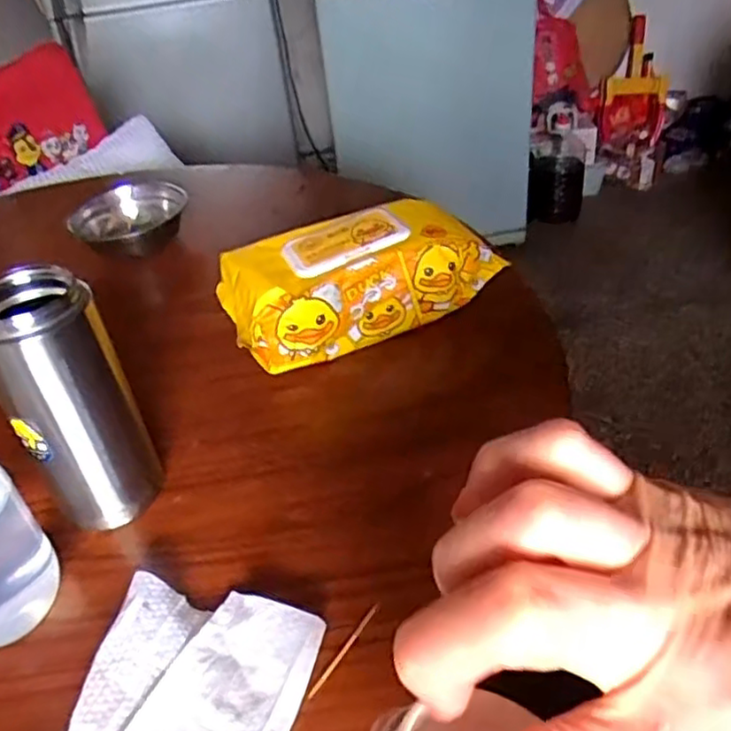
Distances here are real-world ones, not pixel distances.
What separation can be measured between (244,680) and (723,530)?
242mm

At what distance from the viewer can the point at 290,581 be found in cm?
38.6

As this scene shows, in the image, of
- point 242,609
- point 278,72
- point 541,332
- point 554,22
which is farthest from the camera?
point 554,22

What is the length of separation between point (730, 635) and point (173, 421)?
15.86 inches

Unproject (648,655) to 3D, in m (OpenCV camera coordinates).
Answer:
(0.067, 0.069, 0.163)

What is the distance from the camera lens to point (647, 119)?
2.411 m

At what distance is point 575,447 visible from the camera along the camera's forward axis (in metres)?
0.191

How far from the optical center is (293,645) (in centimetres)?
34.3

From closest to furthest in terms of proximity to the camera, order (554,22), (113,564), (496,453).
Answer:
(496,453)
(113,564)
(554,22)

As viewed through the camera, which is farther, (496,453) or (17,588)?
(17,588)

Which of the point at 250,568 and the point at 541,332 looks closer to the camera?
the point at 250,568

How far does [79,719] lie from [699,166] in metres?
2.465

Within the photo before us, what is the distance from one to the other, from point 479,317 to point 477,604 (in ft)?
1.384

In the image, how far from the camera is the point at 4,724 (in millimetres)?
336

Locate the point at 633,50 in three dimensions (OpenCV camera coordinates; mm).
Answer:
(914, -1075, 2350)

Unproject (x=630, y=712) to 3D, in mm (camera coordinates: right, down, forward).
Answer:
(62, 81, 161)

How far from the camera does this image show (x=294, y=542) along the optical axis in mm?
407

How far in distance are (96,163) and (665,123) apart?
1.975 metres

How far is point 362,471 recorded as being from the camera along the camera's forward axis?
44.3cm

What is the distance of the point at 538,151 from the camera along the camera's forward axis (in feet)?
7.098

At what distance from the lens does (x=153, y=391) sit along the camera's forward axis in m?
0.519

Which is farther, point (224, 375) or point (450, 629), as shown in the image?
point (224, 375)

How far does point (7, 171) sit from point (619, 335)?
1421 millimetres
